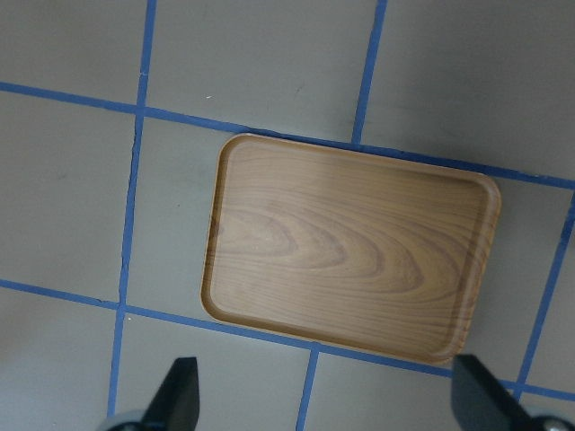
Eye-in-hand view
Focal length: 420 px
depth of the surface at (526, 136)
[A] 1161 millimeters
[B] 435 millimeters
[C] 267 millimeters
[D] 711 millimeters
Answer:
B
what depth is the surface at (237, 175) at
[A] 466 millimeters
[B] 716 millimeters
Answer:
A
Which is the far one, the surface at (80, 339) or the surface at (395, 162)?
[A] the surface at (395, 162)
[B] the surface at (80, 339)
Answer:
B
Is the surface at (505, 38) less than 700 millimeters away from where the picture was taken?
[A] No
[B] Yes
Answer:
B
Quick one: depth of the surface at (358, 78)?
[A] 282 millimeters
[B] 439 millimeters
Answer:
B
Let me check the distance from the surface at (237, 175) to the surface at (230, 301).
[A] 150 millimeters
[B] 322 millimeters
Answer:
A
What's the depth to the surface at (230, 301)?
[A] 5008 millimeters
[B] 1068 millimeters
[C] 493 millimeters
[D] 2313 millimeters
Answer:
C
